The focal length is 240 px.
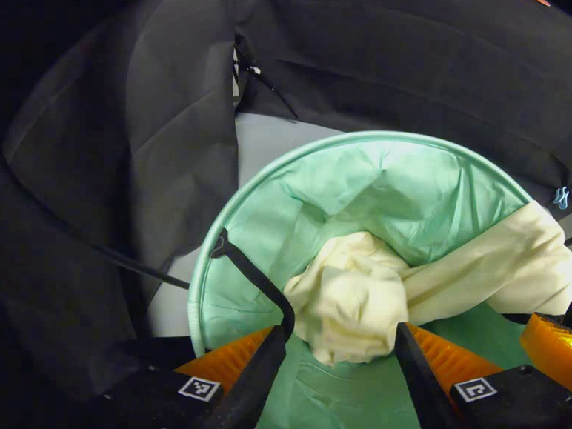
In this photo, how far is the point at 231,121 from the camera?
27.70 inches

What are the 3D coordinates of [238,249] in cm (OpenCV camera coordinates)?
(-4.3, 3.4, 20.4)

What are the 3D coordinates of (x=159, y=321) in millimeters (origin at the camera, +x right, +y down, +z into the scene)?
(-418, 356, 593)

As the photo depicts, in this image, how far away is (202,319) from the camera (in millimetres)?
162

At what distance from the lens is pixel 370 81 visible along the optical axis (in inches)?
25.31

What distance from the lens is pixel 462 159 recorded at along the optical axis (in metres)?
0.22

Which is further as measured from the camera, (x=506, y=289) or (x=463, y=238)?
(x=463, y=238)

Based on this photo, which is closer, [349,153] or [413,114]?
[349,153]

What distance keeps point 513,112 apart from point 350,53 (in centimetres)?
58.1

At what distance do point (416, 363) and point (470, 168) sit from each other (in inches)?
10.17

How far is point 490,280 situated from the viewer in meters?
0.18

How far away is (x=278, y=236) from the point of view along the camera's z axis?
25.4 cm

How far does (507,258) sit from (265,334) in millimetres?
261

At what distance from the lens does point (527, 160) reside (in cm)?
48.9

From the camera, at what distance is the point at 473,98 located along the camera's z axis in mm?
514

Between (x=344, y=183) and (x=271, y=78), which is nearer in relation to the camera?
(x=344, y=183)

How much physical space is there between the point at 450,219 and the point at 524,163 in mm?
716
